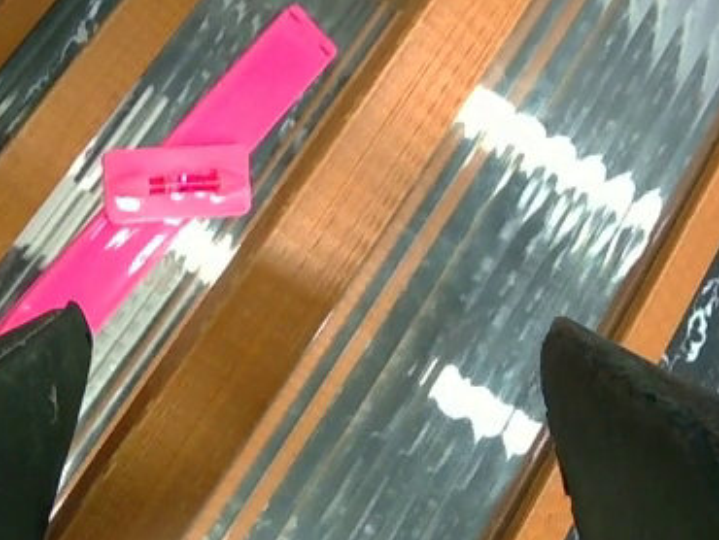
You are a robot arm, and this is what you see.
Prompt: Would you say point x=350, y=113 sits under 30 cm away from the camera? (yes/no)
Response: Yes.

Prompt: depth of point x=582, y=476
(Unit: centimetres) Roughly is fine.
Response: 13

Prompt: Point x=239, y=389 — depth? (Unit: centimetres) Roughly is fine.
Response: 14

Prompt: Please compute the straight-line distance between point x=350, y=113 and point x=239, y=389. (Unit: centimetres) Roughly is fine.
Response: 6

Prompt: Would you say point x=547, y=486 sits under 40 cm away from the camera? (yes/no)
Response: Yes.

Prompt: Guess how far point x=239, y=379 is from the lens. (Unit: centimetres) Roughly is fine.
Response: 14

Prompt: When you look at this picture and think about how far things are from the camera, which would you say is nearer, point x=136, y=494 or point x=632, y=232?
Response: point x=136, y=494

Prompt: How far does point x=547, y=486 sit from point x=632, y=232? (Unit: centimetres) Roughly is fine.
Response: 7

